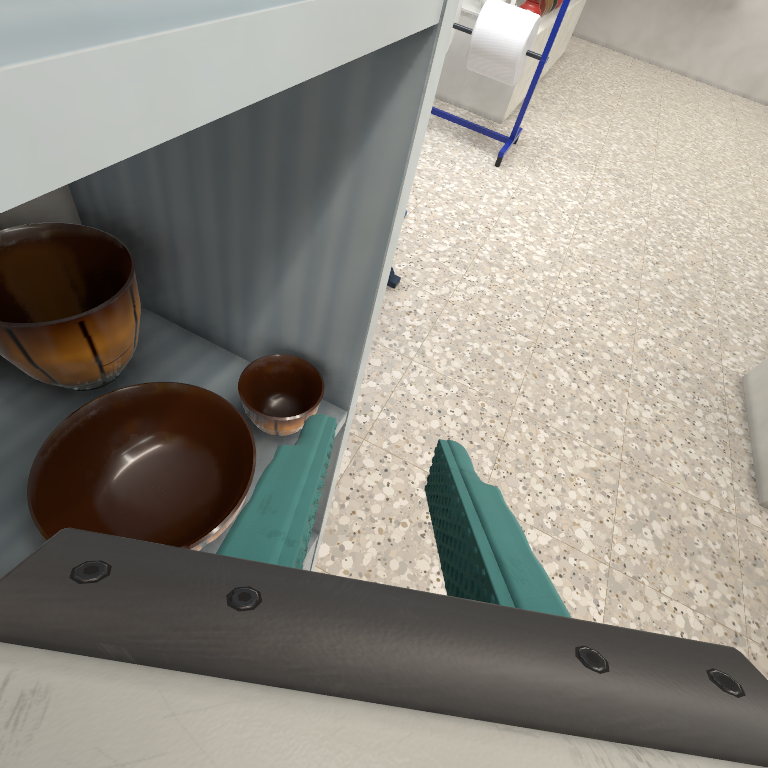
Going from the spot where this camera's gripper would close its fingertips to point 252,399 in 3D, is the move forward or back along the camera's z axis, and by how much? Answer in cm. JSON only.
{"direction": "forward", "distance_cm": 29.3}

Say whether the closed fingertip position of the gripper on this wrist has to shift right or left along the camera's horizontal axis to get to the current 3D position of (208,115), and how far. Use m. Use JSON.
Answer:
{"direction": "left", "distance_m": 0.047}

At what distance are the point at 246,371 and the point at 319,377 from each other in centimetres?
7.3

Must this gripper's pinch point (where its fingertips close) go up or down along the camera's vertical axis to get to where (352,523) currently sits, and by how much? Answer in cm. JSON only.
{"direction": "down", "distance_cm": 37.0}

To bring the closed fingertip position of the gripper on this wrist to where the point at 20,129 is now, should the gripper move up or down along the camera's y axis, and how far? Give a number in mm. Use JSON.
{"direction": "up", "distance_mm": 76}

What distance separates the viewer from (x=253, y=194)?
375 mm

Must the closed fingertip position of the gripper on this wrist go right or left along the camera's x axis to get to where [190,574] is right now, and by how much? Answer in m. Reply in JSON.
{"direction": "left", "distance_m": 0.027}

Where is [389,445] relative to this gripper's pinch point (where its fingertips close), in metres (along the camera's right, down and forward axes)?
(0.019, 0.173, 1.303)

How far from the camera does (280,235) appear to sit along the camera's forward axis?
39.2 centimetres

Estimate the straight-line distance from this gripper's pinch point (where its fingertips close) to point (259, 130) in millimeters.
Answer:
278

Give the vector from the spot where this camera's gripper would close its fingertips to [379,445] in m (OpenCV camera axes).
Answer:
(-0.014, 0.172, 1.295)

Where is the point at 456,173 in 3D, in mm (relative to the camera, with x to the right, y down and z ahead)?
(450, -1307, 2818)

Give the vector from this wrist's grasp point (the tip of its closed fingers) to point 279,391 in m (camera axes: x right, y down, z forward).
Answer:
(-0.115, -0.020, 0.322)

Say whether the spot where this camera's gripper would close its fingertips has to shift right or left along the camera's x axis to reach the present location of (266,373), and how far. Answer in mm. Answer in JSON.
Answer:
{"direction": "left", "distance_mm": 124}

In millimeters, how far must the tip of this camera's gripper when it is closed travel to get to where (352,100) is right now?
238

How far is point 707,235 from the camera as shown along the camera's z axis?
2.98 metres

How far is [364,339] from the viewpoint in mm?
434

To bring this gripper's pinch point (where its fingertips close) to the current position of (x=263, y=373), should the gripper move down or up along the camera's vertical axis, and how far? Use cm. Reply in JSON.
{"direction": "up", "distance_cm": 4.0}

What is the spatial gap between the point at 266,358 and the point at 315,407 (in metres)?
0.08

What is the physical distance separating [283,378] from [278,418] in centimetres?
7.8
